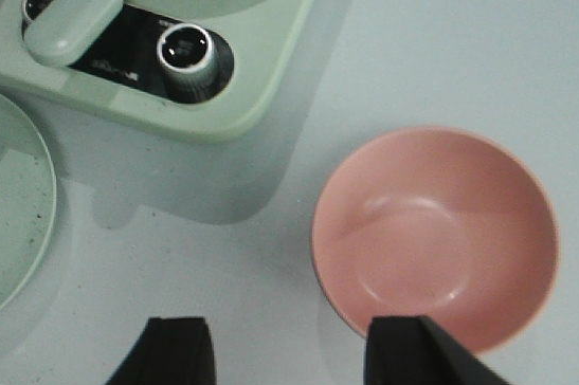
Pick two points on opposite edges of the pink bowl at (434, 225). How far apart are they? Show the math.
True size ≈ 13.5 cm
Opposite edges: (315, 217), (556, 254)
Size in the image = sqrt((556 - 315)^2 + (254 - 217)^2) = 244 px
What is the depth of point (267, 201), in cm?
35.8
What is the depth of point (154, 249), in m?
0.351
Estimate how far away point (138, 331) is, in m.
0.338
